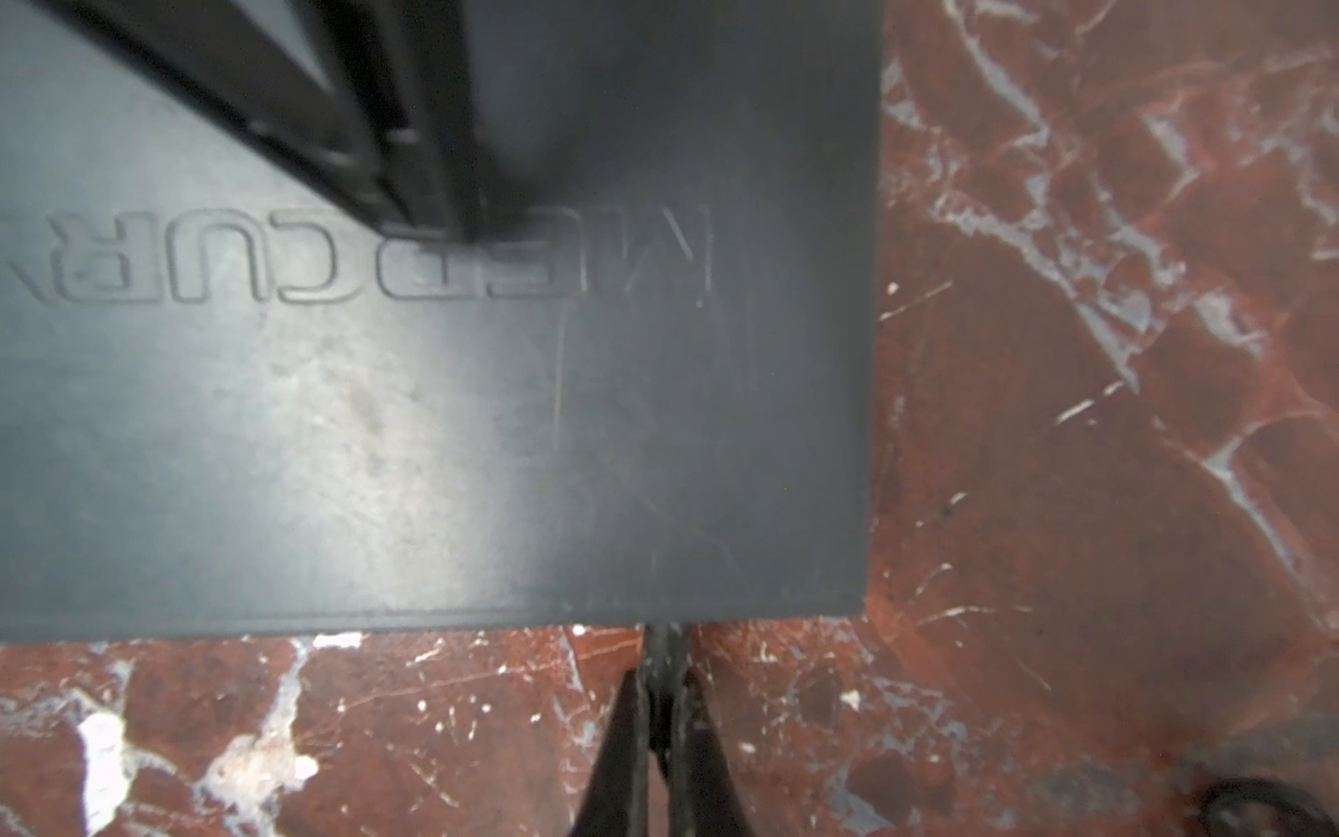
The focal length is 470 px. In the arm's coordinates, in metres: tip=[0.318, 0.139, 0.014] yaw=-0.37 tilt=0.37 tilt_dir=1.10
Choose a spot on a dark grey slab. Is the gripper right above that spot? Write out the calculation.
Dark grey slab: pixel (323, 428)
Going straight down, the gripper lands at: (646, 670)
Offset right in the picture ~ -0.051 m
Offset up in the picture ~ 0.051 m
Picture right, in the arm's axes = (cos(yaw), sin(yaw)) = (cos(-0.37), sin(-0.37)) = (0.932, -0.362)
Picture up, in the arm's axes = (-sin(yaw), cos(yaw)) = (0.362, 0.932)
Move = offset right * picture right + offset up * picture up = -0.051 * (0.932, -0.362) + 0.051 * (0.362, 0.932) = (-0.029, 0.066) m
Goal = tip + move = (0.318, 0.139) + (-0.029, 0.066) = (0.289, 0.205) m
Length of the move = sqrt((-0.029)**2 + 0.066**2) = 0.072 m
Lined up (within 0.02 m)? 0.072 >= 0.02, so no
